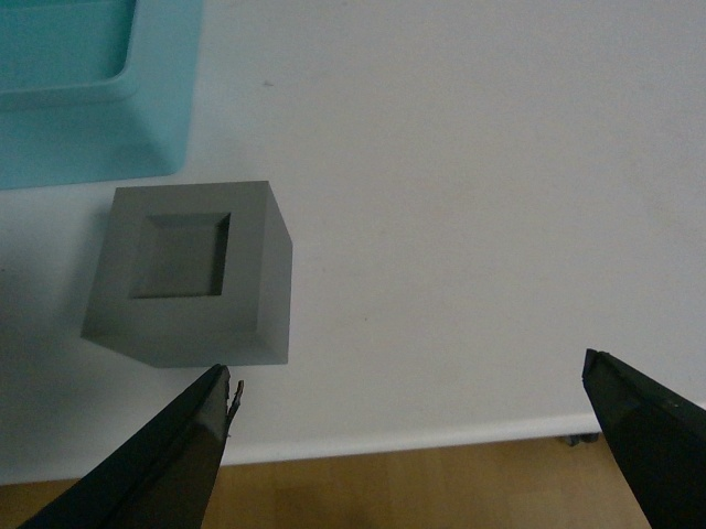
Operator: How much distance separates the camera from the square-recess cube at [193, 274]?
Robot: ~24.3 cm
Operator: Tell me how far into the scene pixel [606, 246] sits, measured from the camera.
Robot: ~31.7 cm
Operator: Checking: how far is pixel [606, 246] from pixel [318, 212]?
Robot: ~21.3 cm
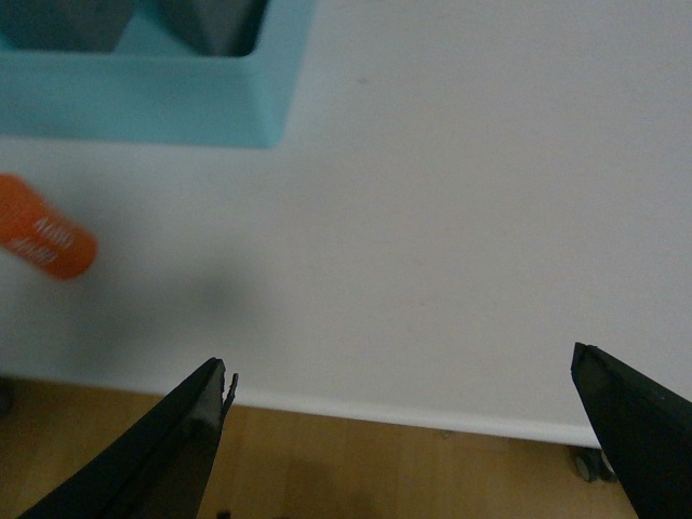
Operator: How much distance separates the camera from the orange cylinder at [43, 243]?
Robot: ~31.1 cm
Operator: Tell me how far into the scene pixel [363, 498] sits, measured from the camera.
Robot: ~88.8 cm
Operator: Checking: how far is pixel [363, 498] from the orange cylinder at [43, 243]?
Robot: ~80.7 cm
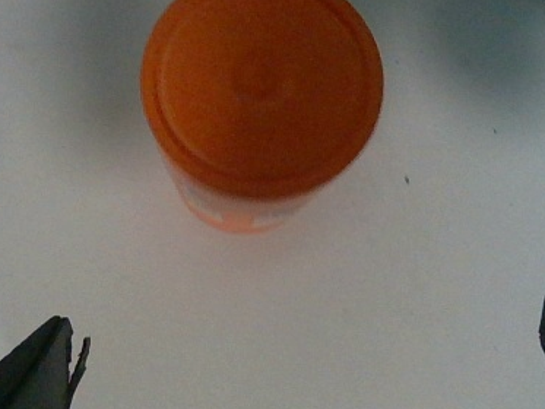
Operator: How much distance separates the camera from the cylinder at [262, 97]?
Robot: ~10.9 cm
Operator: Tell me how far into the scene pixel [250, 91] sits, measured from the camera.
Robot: ~10.9 cm
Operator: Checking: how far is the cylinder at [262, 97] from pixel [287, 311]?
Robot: ~9.7 cm
